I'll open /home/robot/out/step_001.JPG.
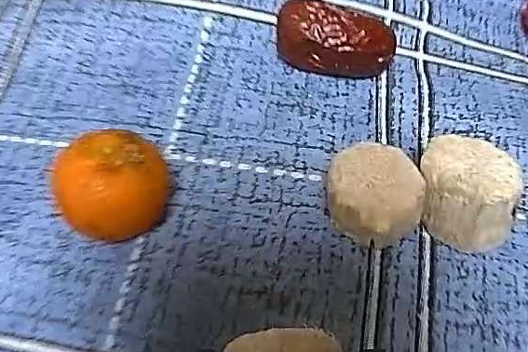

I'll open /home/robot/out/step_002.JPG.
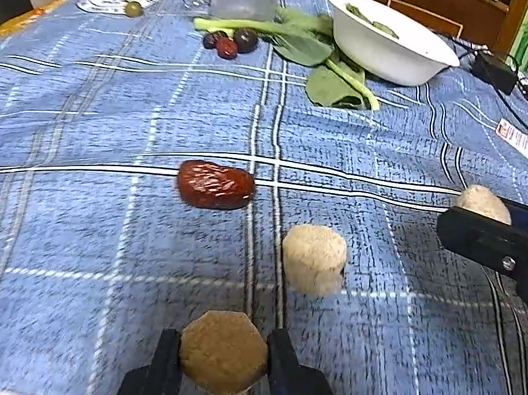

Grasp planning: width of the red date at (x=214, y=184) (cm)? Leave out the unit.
2.5
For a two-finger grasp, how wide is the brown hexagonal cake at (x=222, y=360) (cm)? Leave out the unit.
2.7
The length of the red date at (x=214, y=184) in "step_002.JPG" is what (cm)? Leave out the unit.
4.3
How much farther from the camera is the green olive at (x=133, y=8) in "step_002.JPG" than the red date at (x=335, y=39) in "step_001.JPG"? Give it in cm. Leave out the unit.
17.6
